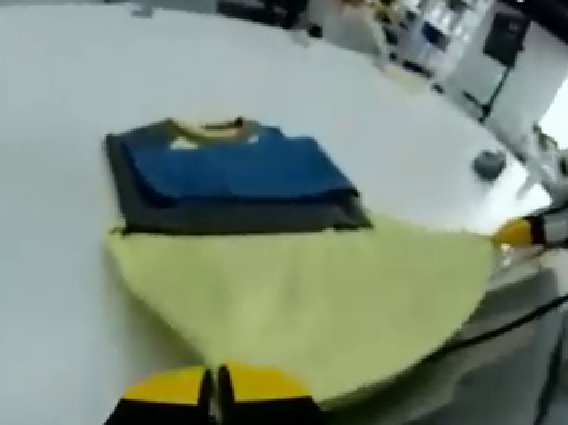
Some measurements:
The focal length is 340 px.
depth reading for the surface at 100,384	12 centimetres
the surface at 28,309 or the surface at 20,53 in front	The surface at 28,309
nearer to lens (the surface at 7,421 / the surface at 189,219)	The surface at 7,421
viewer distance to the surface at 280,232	19 centimetres
